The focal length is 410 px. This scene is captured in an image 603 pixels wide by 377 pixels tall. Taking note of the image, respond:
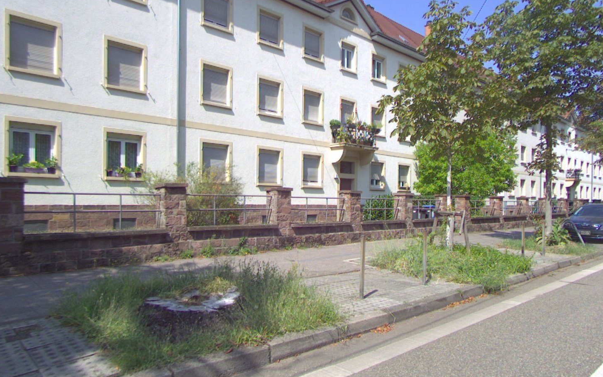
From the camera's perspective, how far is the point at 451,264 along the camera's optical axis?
7.85 m

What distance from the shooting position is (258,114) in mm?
17888

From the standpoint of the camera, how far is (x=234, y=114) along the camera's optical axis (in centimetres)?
1701

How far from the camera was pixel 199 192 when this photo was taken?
9570 mm

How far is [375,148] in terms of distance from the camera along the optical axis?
22.2 meters

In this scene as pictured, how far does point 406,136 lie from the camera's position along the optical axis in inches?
384

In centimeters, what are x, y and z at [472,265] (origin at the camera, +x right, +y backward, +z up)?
(316, -782, -138)

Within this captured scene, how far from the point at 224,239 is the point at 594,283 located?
739cm

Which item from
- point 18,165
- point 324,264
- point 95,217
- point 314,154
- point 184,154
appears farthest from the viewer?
point 314,154

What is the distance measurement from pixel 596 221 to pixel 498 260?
37.7ft

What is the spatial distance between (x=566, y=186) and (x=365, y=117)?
36.4 meters

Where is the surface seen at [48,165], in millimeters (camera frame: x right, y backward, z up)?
(-7734, -12311, 680)

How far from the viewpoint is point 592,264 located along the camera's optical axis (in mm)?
10423

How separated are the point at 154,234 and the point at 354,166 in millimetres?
15355

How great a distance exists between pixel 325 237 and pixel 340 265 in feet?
11.5

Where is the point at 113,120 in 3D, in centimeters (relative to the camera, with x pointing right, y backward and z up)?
(-631, -1363, 218)

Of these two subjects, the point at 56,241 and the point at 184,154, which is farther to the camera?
the point at 184,154

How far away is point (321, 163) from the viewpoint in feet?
67.6

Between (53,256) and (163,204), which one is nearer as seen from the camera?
(53,256)

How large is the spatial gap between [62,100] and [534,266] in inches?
534

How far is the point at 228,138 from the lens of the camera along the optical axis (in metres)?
16.8

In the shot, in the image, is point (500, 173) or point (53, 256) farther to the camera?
point (500, 173)

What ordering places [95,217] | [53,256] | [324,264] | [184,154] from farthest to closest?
[184,154] > [95,217] > [324,264] > [53,256]
